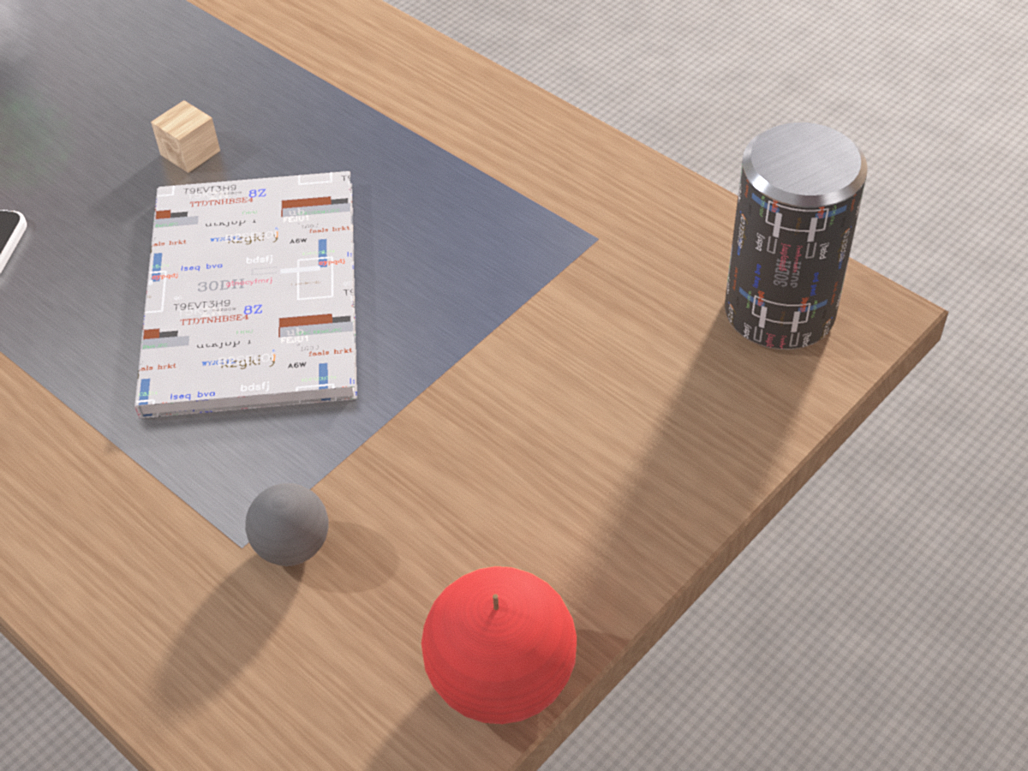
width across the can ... 6.4 cm.
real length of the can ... 13.1 cm.
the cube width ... 4.4 cm.
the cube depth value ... 92.5 cm.
